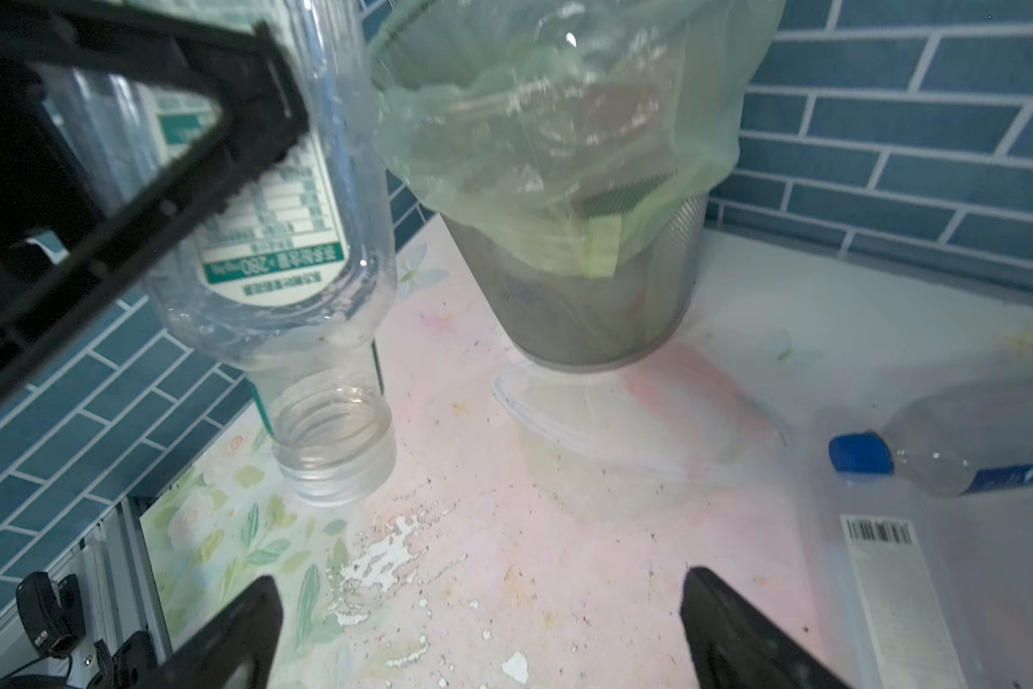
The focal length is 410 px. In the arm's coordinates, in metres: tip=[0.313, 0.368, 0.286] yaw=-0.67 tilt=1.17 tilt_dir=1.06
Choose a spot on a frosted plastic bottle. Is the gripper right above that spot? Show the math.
Frosted plastic bottle: pixel (957, 441)
Spot straight below the gripper: (600, 669)
Offset right in the picture ≈ 0.244 m
Offset up in the picture ≈ 0.099 m
Picture right, in the arm's axes = (cos(yaw), sin(yaw)) = (cos(-0.67), sin(-0.67)) = (0.784, -0.621)
Picture up, in the arm's axes = (-sin(yaw), cos(yaw)) = (0.621, 0.784)
Move = offset right × picture right + offset up × picture up = 0.244 × (0.784, -0.621) + 0.099 × (0.621, 0.784) = (0.253, -0.074) m
New position = tip + move = (0.313, 0.368) + (0.253, -0.074) = (0.566, 0.294) m
Length of the move = √(0.253² + (-0.074)²) = 0.264 m
Lined up (within 0.02 m)? 0.264 ≥ 0.02, so no
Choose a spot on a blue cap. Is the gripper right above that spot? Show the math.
Blue cap: pixel (857, 452)
Spot straight below the gripper: (600, 669)
Offset right in the picture ≈ 0.198 m
Offset up in the picture ≈ 0.106 m
Picture right, in the arm's axes = (cos(yaw), sin(yaw)) = (cos(-0.67), sin(-0.67)) = (0.784, -0.621)
Picture up, in the arm's axes = (-sin(yaw), cos(yaw)) = (0.621, 0.784)
Move = offset right × picture right + offset up × picture up = 0.198 × (0.784, -0.621) + 0.106 × (0.621, 0.784) = (0.221, -0.040) m
New position = tip + move = (0.313, 0.368) + (0.221, -0.040) = (0.534, 0.328) m
Length of the move = √(0.221² + (-0.040)²) = 0.225 m
Lined up (within 0.02 m)? 0.225 ≥ 0.02, so no
